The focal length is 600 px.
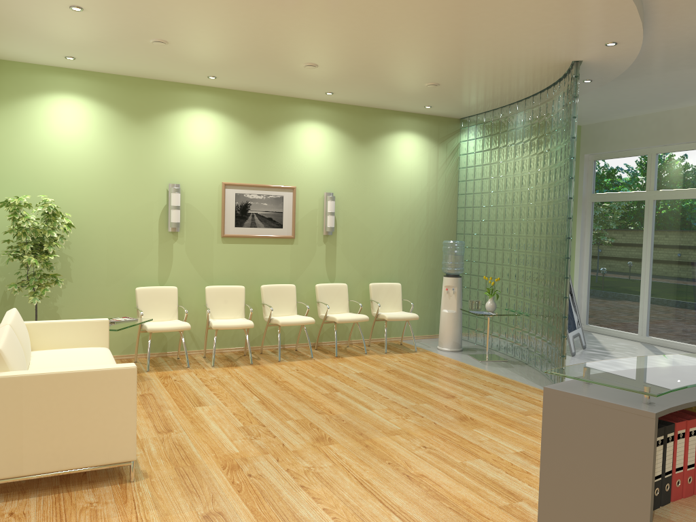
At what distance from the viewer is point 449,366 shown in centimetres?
730

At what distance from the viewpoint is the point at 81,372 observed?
3.63 meters

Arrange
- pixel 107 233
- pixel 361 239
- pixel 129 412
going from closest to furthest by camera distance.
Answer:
pixel 129 412
pixel 107 233
pixel 361 239

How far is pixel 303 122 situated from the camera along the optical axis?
806 cm

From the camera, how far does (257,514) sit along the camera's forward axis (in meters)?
3.43

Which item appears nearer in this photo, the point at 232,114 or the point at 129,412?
the point at 129,412

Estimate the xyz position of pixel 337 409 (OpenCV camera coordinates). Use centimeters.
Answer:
(-10, 134, 545)

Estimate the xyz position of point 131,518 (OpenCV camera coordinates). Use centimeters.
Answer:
(-120, 143, 333)

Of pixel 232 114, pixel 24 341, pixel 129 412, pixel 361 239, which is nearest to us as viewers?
pixel 129 412

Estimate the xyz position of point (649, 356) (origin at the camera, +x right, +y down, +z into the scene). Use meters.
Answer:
(1.26, 0.40, 2.52)

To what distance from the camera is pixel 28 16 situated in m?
5.10

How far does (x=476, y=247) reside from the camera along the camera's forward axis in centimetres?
881

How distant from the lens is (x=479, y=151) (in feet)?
28.7

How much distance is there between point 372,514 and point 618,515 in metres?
1.75

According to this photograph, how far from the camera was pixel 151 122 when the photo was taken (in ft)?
23.7

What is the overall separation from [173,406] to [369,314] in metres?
3.82

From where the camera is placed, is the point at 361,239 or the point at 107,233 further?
the point at 361,239

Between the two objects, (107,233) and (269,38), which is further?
(107,233)

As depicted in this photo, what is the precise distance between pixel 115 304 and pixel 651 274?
7712mm

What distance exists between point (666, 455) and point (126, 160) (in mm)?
6521

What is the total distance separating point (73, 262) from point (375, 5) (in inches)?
178

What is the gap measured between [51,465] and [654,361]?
3309mm

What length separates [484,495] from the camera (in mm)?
3758
